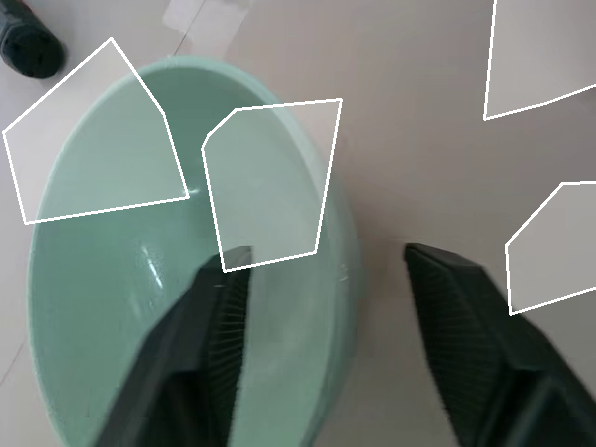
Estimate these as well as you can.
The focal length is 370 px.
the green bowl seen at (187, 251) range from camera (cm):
16.2
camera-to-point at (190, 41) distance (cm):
19.5
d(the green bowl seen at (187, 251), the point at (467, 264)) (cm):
11.9
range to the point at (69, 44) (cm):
26.5
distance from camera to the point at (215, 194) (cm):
15.3
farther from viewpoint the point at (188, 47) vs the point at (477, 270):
point at (188, 47)
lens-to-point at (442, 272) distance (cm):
7.8
